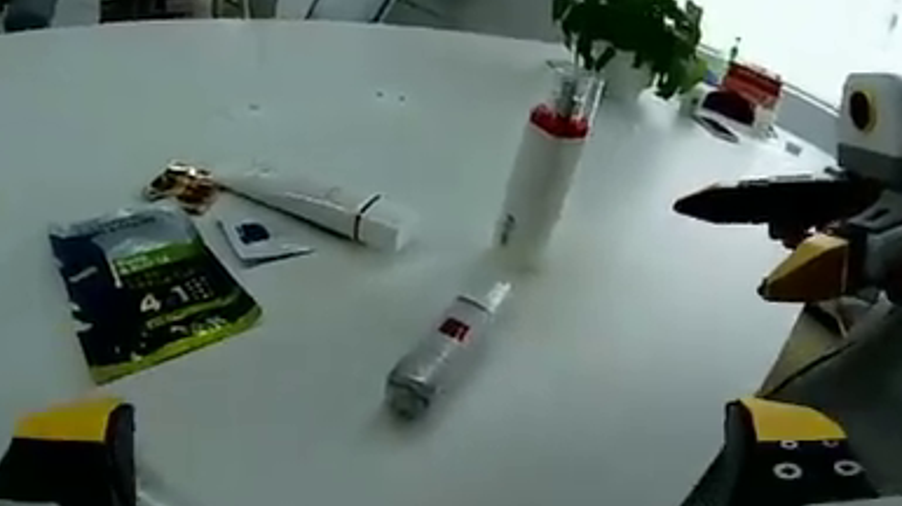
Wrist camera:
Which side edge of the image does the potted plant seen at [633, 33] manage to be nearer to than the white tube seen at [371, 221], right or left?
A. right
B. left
A
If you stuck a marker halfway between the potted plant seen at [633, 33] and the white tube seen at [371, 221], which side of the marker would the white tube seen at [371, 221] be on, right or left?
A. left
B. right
A
